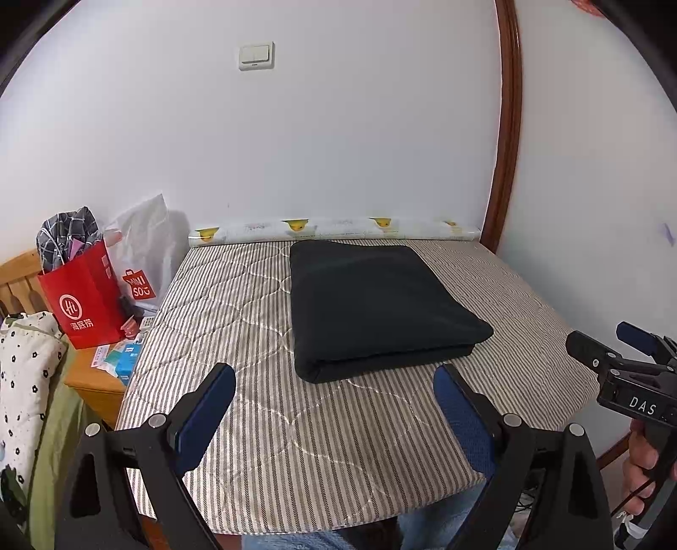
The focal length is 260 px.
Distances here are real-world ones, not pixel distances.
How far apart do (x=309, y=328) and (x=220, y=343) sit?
6.09 inches

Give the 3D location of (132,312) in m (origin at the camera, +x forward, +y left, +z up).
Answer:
(0.581, 0.578, -0.052)

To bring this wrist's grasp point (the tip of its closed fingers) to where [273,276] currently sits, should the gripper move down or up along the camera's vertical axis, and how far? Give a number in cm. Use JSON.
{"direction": "up", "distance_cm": 7.1}

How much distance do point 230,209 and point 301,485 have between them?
65.7cm

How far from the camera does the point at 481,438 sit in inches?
2.57

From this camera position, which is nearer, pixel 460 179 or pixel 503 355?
pixel 503 355

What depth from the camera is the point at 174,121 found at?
47.0 cm

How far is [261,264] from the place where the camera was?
566 mm

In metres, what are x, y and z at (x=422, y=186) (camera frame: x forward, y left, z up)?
(0.717, -0.266, 0.329)

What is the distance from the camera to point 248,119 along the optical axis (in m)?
0.525

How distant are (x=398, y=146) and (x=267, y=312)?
1.886ft

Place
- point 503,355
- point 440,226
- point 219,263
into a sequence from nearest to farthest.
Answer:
1. point 503,355
2. point 219,263
3. point 440,226

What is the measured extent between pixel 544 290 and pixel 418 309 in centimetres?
60.6

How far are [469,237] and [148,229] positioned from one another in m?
0.942

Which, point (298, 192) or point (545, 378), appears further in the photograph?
point (298, 192)

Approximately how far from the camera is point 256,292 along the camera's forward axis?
48.1cm

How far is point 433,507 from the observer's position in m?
0.192

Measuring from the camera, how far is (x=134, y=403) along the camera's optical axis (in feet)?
0.839

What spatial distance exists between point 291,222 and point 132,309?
527 millimetres

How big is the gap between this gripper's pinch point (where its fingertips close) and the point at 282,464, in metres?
0.186

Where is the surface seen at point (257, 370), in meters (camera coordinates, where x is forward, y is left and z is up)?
(0.336, 0.105, -0.104)

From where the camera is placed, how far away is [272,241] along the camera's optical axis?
65.9 centimetres

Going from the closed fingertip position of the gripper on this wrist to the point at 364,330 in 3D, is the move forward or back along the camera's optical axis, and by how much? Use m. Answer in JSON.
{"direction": "forward", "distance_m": 0.188}

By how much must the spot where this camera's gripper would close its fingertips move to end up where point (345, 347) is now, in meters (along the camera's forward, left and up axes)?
(0.167, -0.012, -0.027)

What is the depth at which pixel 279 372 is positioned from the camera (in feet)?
1.103

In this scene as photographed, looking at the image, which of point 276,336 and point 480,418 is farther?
point 276,336

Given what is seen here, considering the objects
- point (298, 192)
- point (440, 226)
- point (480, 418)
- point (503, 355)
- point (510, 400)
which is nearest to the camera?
point (480, 418)
